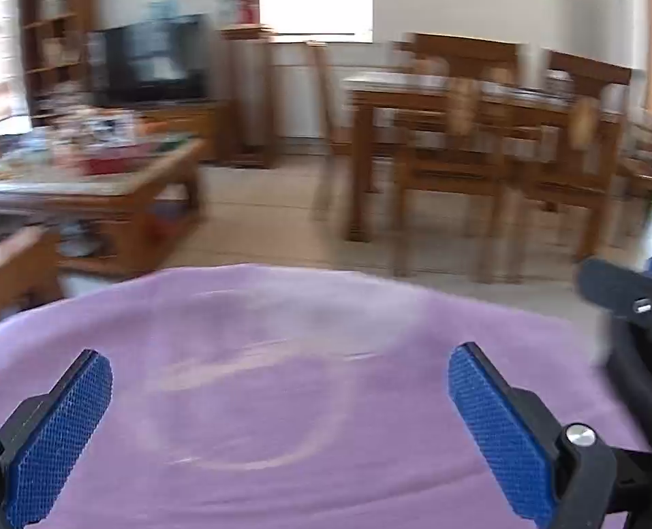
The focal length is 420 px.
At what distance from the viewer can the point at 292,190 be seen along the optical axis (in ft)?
8.775

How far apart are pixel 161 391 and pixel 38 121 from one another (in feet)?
14.103

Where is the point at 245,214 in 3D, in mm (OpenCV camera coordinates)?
(-450, -279, 2321)

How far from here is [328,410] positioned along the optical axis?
0.269 meters

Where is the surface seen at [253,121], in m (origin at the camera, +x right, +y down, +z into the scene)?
(-0.570, -1.140, 3.181)

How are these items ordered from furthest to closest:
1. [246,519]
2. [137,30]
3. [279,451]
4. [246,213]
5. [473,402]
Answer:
1. [137,30]
2. [246,213]
3. [279,451]
4. [246,519]
5. [473,402]

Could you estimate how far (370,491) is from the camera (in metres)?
0.214

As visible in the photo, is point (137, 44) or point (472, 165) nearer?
point (472, 165)

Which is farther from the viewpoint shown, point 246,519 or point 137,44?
point 137,44

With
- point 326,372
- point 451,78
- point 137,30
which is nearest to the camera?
point 326,372

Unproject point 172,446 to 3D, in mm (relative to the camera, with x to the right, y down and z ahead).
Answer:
(-93, 116, 233)

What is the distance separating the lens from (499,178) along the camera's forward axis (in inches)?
62.25

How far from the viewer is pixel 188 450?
0.765 ft

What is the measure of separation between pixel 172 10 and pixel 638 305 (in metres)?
3.914

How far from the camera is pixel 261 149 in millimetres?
3155

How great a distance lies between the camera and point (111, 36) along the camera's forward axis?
2.929 metres

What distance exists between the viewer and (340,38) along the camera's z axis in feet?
9.982

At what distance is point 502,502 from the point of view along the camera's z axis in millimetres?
199

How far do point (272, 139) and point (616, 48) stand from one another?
288.2cm

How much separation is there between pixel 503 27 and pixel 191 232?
2848 mm

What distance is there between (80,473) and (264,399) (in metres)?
0.134

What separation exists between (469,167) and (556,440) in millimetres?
1690
